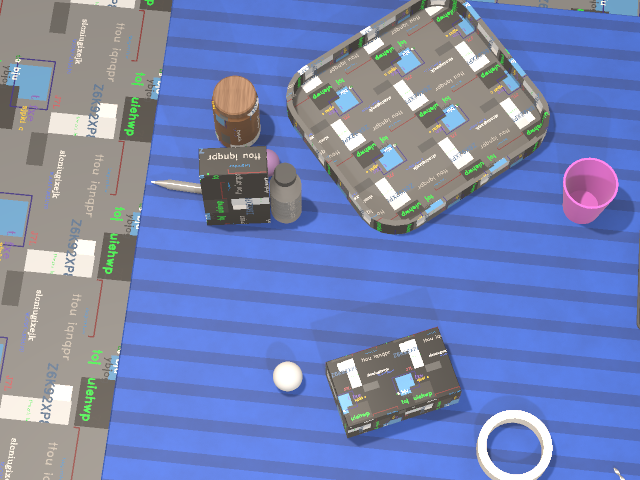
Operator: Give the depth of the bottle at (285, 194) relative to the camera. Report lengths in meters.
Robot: ~2.31 m
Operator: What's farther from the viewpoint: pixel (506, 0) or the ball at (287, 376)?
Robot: pixel (506, 0)
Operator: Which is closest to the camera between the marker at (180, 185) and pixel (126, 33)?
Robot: the marker at (180, 185)
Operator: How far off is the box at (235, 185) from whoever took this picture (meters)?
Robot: ~2.27 m
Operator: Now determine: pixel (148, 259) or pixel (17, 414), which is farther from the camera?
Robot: pixel (17, 414)
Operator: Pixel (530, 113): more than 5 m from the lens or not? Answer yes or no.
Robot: no
